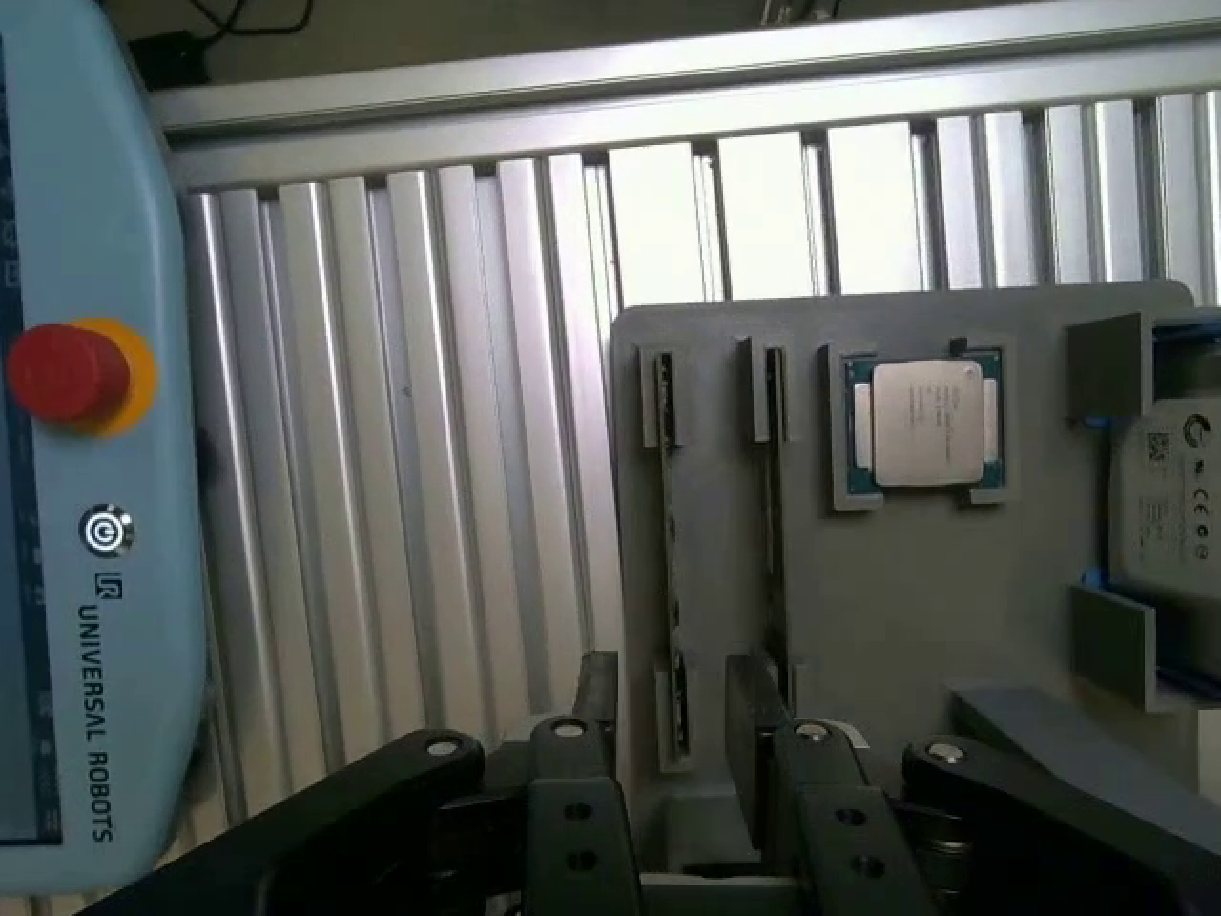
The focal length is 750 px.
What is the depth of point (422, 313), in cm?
27.5
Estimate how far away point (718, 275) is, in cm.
27.4
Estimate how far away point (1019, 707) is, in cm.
25.4
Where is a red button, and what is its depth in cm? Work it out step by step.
Position in the image: (69, 376)
Edges: (67, 325), (67, 422)
Size in pixels = 422 - 325 = 97 px
Physical size ~ 2.8 cm
Distance from the camera = focal length * physical size / size in pixels = 750 * 2.8 / 97 = 21.6 cm
